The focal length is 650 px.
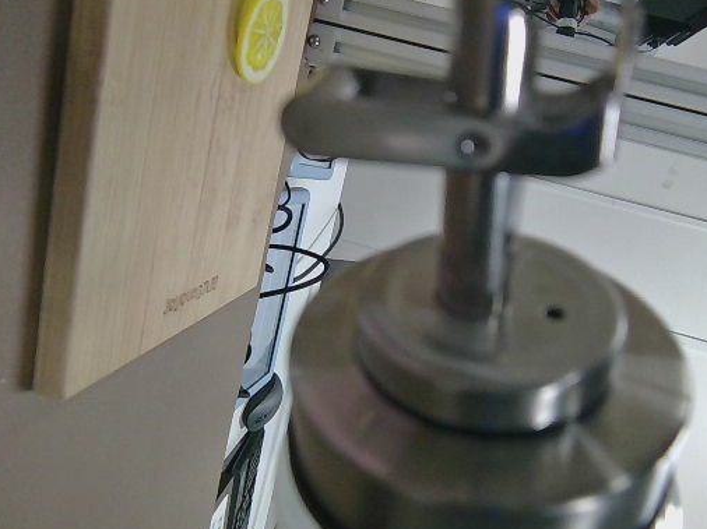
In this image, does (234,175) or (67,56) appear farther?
(234,175)

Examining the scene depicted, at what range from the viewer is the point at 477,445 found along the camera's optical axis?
13.7cm

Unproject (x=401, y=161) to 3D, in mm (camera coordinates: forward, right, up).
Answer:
(135, 10, 22)

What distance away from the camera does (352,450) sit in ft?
0.46

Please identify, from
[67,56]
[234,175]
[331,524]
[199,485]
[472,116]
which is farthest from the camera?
[199,485]

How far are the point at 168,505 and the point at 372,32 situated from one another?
407mm

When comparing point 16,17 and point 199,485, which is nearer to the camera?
point 16,17

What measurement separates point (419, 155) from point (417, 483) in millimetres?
68

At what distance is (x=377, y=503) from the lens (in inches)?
5.45

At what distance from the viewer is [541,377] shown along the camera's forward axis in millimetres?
134

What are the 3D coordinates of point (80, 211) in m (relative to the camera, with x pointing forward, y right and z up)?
(0.282, -0.116, 0.023)

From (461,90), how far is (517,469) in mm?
79

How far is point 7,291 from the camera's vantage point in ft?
0.89

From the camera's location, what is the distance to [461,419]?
0.14m

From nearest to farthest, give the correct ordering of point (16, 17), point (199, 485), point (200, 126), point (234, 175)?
1. point (16, 17)
2. point (200, 126)
3. point (234, 175)
4. point (199, 485)

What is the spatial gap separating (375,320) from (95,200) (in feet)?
0.60

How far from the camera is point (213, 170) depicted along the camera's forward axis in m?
0.39

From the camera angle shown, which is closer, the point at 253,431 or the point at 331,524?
the point at 331,524

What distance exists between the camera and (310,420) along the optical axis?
0.484 feet

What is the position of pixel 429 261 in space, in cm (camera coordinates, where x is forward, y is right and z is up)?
(16.6, 2.0, 0.1)

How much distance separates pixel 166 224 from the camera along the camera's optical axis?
13.95 inches
